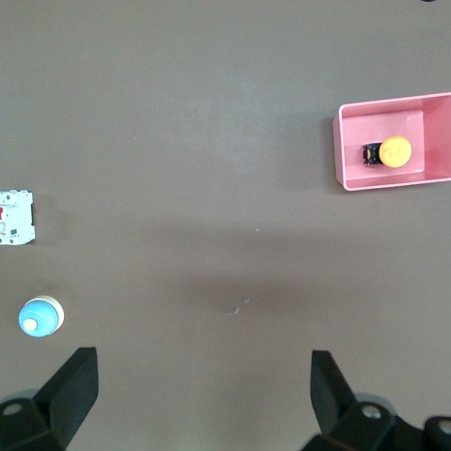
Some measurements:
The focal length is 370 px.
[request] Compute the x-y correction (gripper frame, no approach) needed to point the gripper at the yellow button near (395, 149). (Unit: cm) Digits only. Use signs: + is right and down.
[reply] 21.7, -12.1
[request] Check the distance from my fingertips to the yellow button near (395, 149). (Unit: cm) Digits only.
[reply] 38.9
